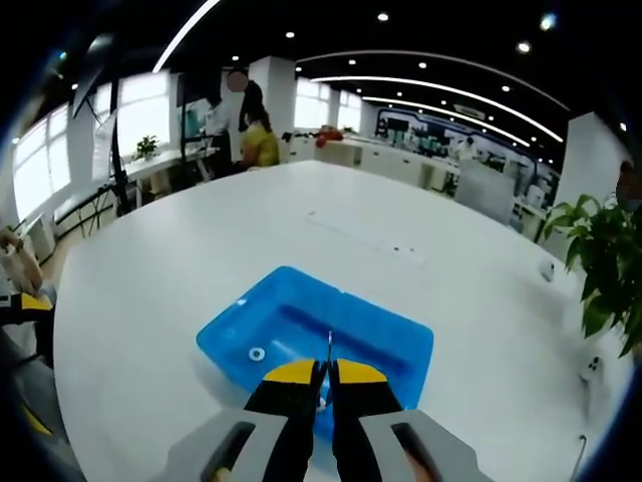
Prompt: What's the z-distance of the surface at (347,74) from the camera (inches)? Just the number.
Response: 144.1

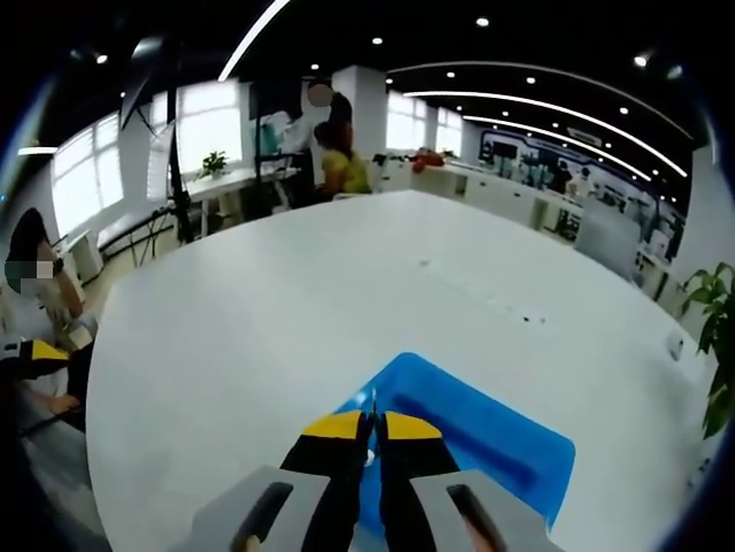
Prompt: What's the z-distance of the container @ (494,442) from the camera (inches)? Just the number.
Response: 5.9

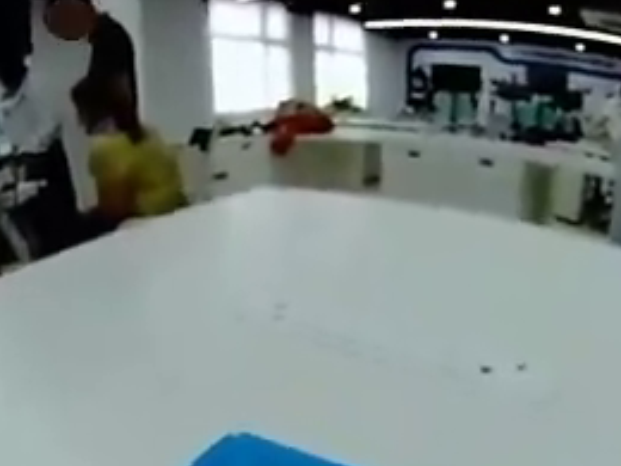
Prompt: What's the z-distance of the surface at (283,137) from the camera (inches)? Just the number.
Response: 120.6

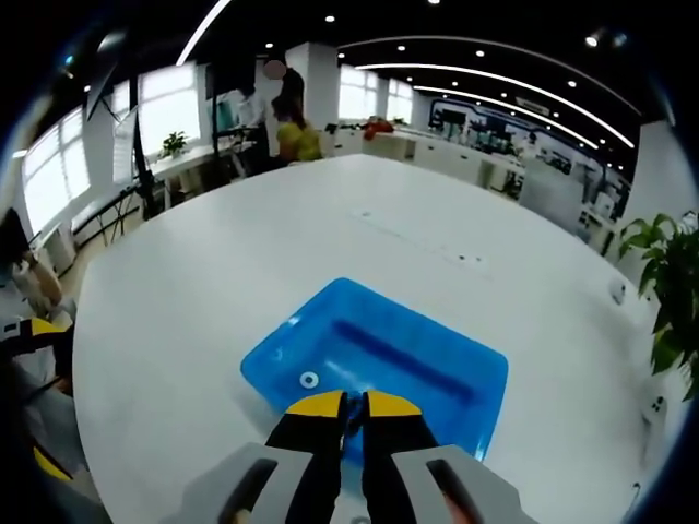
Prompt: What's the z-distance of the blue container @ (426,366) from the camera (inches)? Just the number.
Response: 7.5

